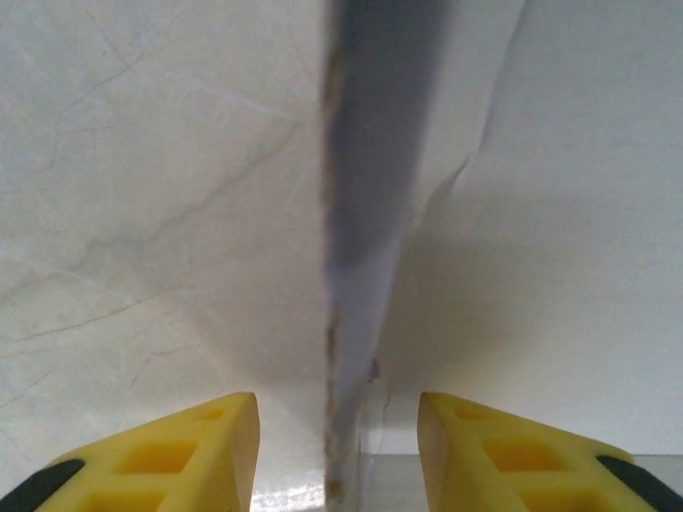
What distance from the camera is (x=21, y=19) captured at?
10.0 cm

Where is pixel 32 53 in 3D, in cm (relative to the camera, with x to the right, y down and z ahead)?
(-7.4, -5.0, 10.1)

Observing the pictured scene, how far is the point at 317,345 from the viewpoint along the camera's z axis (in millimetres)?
116

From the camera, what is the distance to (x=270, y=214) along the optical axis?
11.2cm

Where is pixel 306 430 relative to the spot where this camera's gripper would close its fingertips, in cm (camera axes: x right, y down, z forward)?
(-0.9, 1.3, 2.4)

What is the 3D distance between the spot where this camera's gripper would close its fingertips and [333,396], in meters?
0.025

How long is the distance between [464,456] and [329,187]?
0.073m

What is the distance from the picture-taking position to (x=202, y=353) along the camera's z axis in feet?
0.366

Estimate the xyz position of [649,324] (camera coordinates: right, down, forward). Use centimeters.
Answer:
(9.8, 2.1, 12.9)

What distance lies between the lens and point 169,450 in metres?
0.071

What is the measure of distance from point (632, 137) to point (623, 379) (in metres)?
0.074

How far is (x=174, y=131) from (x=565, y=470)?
0.108m

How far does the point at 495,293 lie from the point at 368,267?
0.038 m

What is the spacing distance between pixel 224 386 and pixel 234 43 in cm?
9.0

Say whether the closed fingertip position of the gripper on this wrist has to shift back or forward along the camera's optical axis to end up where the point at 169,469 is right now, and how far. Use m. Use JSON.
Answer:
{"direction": "back", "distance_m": 0.021}

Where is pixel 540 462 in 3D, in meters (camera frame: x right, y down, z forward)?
(0.034, 0.034, 0.069)

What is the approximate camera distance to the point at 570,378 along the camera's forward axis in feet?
0.416

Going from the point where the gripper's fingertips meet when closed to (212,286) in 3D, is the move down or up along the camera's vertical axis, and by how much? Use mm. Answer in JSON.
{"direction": "up", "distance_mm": 27}

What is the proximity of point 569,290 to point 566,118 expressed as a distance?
5.0 cm

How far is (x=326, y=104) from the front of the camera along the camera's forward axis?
4.41 inches

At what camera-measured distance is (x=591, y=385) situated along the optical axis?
128 mm

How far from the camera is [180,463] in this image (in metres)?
0.071
